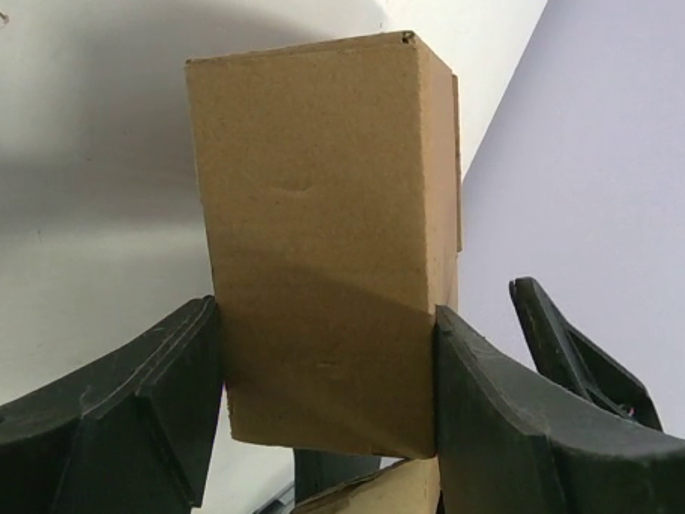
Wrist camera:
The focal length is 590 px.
Now find how far the spot at (190, 227) is from the box seen at (323, 226). (in centimeters)
about 12.4 cm
depth from camera for the box seen at (323, 226)
(in centimeters)
about 12.4 cm
Taking depth into account, what's the distance between the spot at (68, 295) and the spot at (226, 181) in centimeters?
about 9.5 cm
Between the spot at (503, 346) and the spot at (38, 30), how far is it in centimeters?
about 65.6 cm
Work out how far the spot at (38, 30) is from the camera's viewpoint. (in centimeters)
about 13.9 cm
What's the z-distance of the spot at (15, 417) from the camera in centimeters?
about 7.4 cm
